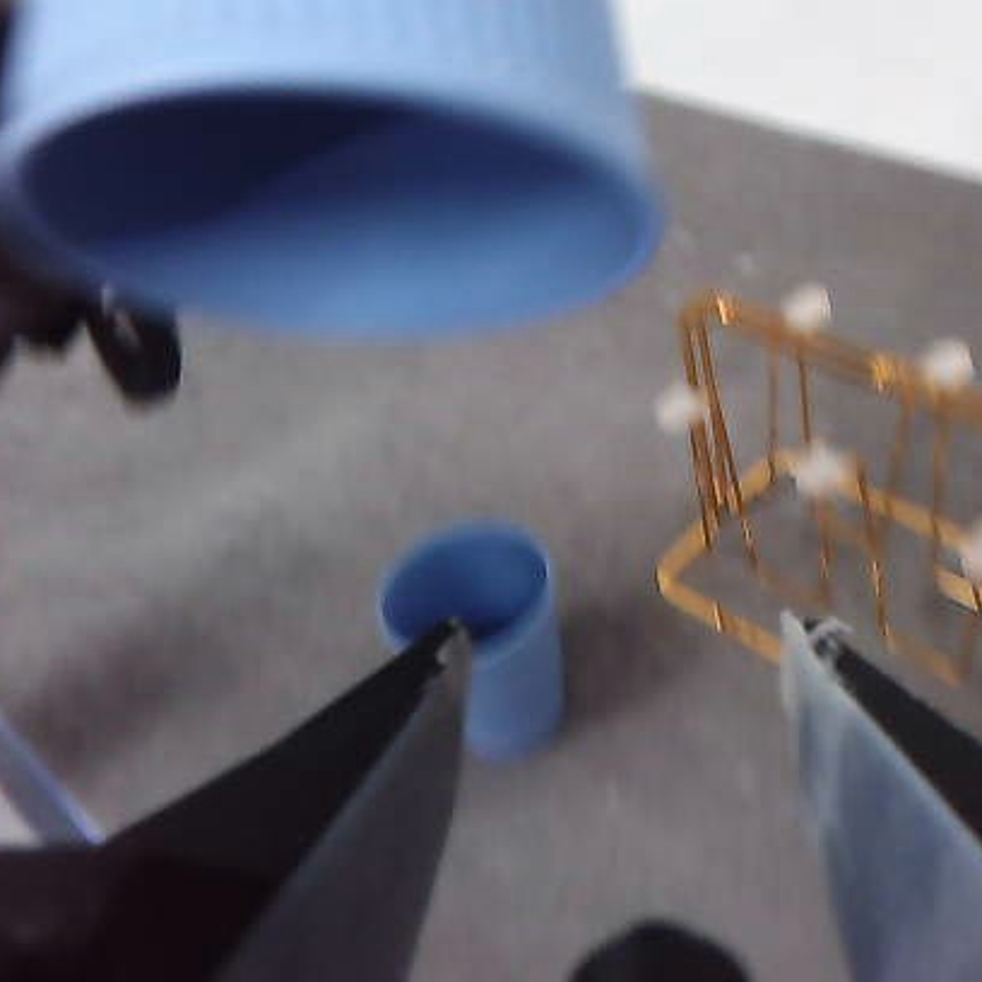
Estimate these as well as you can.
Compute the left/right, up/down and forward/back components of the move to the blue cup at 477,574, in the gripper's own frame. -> left: 8.4 centimetres, down: 18.7 centimetres, forward: 37.8 centimetres
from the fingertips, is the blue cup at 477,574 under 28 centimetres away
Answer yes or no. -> no
